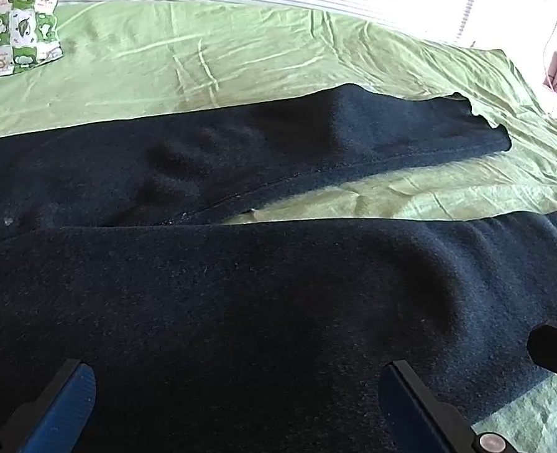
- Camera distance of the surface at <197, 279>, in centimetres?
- 16.5 centimetres
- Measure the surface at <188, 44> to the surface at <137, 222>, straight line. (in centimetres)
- 38.1 centimetres
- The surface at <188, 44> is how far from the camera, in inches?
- 19.1 inches
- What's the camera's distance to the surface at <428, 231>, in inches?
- 7.4 inches
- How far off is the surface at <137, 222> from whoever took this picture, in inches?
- 8.0 inches
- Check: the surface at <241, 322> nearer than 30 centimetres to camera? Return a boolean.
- true
